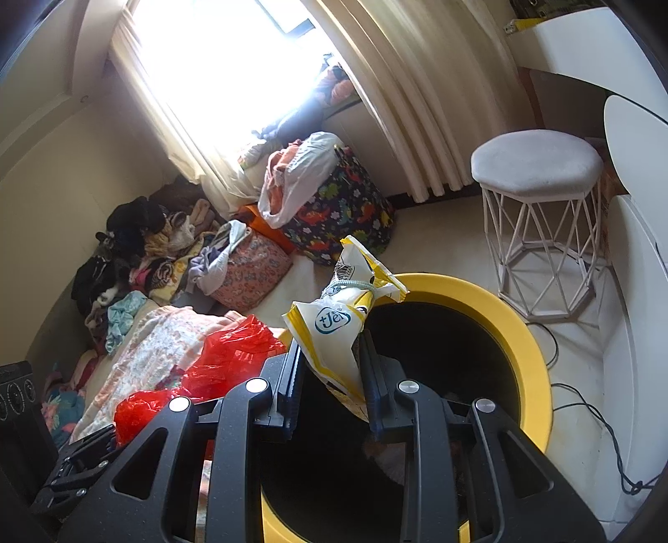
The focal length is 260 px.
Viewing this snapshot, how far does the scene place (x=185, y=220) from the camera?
157.3cm

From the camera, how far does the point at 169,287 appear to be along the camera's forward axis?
1487mm

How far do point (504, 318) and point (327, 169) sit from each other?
947 mm

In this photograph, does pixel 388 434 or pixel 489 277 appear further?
pixel 489 277

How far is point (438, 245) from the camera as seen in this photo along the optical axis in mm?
1020

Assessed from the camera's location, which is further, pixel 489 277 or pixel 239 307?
pixel 239 307

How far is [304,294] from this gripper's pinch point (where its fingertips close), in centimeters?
118.0

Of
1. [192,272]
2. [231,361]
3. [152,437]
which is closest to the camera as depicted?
[152,437]

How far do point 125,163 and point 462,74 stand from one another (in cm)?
286.2

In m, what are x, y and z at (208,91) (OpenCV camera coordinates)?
(-0.952, -1.405, 1.420)

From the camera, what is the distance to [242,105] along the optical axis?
1.494m

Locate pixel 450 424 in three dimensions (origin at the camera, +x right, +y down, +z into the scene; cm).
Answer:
(3.6, 4.5, 6.1)

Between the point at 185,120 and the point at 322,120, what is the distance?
96.9 centimetres

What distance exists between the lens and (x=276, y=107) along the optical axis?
1.371 meters

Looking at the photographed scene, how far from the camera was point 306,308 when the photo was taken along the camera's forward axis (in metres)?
0.097

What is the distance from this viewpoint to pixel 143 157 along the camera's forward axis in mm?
1925

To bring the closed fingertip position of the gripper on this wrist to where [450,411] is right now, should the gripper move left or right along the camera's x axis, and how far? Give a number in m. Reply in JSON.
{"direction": "right", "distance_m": 0.036}

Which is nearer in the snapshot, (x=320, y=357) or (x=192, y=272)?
(x=320, y=357)

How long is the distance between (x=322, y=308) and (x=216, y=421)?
5.6cm

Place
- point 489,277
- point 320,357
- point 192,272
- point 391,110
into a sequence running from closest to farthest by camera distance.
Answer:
point 320,357 → point 489,277 → point 391,110 → point 192,272

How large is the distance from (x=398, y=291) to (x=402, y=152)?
40.14 inches

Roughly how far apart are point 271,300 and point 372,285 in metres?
1.380

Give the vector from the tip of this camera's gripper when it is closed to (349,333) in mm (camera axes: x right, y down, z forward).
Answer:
(5, -15, -37)

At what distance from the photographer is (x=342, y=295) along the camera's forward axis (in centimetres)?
11.7

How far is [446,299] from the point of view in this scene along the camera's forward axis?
0.669 feet

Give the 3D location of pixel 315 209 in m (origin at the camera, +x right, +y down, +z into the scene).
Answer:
(-0.068, -0.270, 1.037)

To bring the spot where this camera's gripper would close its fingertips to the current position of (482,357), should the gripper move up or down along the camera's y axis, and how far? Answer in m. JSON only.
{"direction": "down", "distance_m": 0.033}
